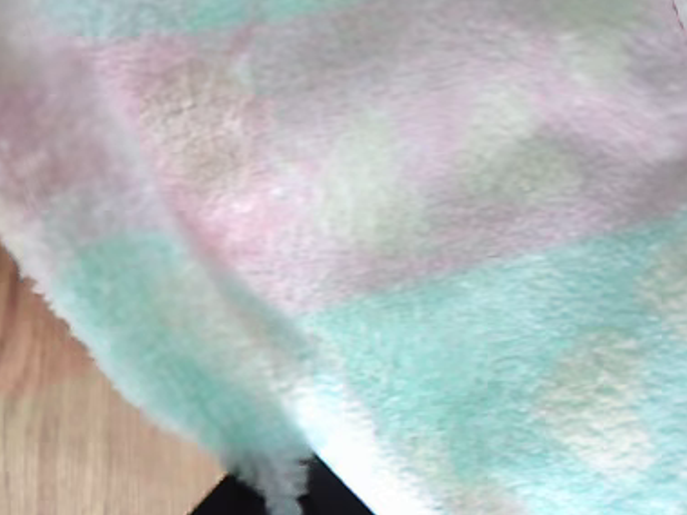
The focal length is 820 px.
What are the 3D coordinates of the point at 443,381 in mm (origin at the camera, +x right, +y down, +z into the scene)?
(25, 31, 205)

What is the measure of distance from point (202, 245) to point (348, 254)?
36 millimetres

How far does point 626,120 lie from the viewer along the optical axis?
22.4cm

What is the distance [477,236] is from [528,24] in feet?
0.189

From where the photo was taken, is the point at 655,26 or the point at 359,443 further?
the point at 655,26

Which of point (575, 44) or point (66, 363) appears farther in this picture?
point (575, 44)

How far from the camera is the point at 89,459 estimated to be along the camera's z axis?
0.191 metres

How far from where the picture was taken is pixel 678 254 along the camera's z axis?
0.221 m

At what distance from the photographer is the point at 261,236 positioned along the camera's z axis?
200 millimetres

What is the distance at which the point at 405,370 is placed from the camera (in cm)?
20.3

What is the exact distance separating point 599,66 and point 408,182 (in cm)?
6.0

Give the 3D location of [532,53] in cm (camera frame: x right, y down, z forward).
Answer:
(4.8, -5.2, 22.1)

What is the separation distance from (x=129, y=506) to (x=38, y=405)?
1.30 inches

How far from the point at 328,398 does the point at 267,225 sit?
0.045m

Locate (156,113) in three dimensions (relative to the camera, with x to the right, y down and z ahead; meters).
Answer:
(-0.046, -0.035, 0.200)

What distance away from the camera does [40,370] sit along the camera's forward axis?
193mm

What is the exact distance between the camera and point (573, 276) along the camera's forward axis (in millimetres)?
215

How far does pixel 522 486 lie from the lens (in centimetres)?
20.5

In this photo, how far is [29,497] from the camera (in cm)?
18.8

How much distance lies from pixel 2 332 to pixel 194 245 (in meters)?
0.052

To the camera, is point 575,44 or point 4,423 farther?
point 575,44
